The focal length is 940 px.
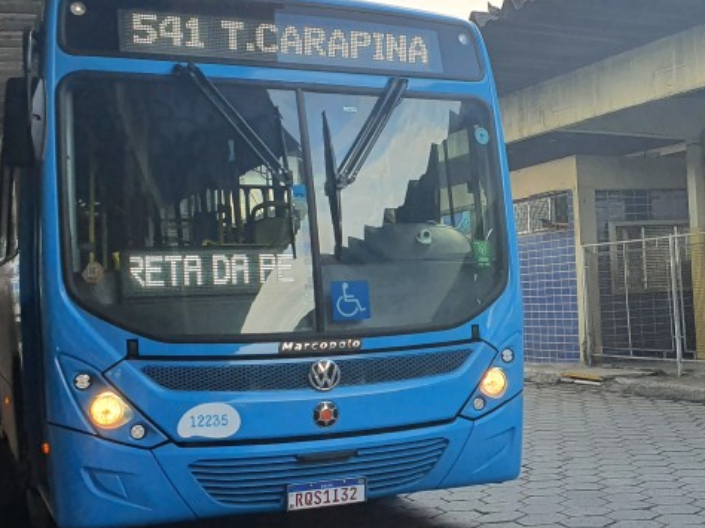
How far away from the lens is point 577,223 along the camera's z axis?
14.2m

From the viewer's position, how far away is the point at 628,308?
13.4 metres

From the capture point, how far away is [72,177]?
4.62 m

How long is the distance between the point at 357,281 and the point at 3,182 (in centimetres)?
311

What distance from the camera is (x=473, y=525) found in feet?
18.8

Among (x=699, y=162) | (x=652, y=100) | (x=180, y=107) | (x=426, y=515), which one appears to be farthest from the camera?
(x=699, y=162)

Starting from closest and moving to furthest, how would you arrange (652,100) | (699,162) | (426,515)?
(426,515)
(652,100)
(699,162)

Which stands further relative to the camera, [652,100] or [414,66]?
[652,100]

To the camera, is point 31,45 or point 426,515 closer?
point 31,45

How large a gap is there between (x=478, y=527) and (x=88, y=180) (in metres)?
3.07

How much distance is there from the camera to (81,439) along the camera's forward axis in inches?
174

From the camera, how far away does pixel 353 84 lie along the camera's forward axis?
509cm

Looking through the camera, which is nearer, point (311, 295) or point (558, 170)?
point (311, 295)

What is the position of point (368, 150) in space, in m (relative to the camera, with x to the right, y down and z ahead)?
(0.08, -0.60, 5.01)

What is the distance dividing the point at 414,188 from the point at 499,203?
596 millimetres

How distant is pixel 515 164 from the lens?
16283mm

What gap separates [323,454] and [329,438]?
0.29ft

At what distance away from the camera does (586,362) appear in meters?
14.1

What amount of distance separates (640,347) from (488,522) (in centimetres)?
839

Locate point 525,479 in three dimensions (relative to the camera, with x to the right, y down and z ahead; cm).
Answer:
(131, 163, 698)

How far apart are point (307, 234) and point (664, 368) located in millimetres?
9412

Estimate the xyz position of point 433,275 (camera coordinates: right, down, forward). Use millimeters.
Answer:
(441, 65, 5076)

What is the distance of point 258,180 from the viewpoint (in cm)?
478
